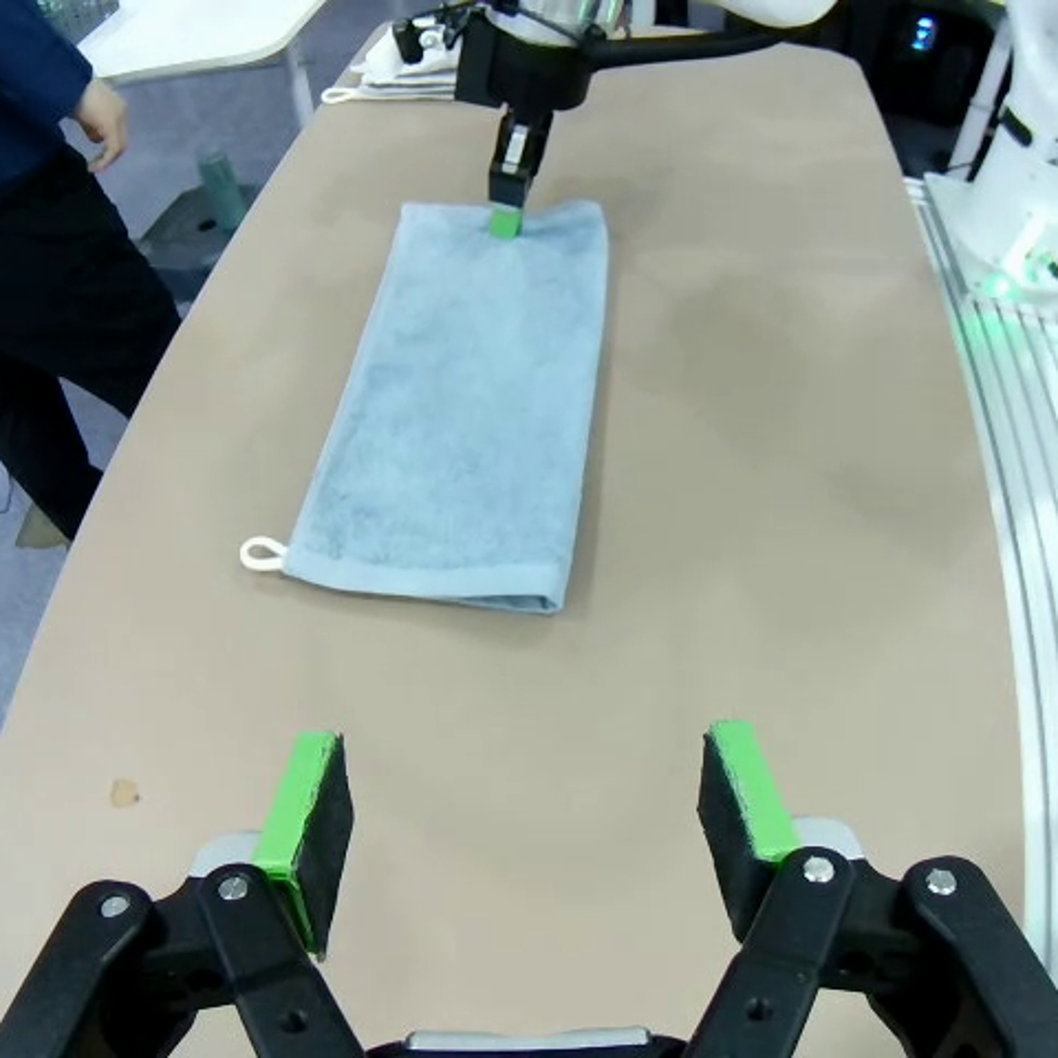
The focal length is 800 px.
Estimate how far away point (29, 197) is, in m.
0.71
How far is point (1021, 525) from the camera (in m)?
0.62
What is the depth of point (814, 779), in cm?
38.6
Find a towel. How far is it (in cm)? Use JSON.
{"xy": [446, 483], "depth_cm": 48.4}
